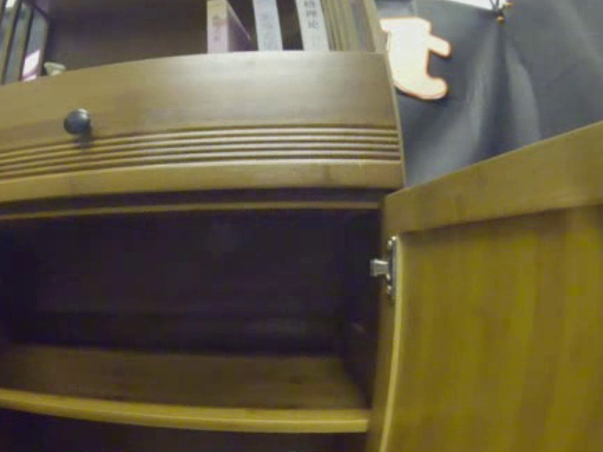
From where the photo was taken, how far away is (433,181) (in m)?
0.289

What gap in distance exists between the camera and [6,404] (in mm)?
352

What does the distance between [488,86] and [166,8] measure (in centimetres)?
88.1

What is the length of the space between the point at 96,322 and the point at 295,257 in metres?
0.379

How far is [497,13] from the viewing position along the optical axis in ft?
4.075

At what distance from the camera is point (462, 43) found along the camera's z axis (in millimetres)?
1189

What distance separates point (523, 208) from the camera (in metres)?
0.196

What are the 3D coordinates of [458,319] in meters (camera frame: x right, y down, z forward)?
(0.100, 0.061, 0.258)

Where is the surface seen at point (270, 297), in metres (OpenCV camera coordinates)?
(-0.052, 0.139, 0.746)

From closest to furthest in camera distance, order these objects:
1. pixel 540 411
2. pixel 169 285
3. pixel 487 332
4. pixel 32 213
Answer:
pixel 540 411 → pixel 487 332 → pixel 32 213 → pixel 169 285

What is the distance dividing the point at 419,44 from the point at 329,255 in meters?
0.826

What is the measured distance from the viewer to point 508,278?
0.209 metres

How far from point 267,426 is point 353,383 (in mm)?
175

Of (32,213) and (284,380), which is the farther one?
(284,380)

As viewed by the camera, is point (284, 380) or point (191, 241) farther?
point (191, 241)

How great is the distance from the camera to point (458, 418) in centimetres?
23.8

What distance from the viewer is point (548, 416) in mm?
163

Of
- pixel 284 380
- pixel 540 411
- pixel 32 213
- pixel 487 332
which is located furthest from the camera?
pixel 284 380

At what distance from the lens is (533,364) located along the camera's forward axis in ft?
0.595

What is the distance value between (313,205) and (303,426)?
0.749 ft

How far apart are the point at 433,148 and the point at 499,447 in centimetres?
98.2

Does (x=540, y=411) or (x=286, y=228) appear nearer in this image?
(x=540, y=411)

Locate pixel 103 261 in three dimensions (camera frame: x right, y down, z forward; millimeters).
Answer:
(-349, 67, 723)
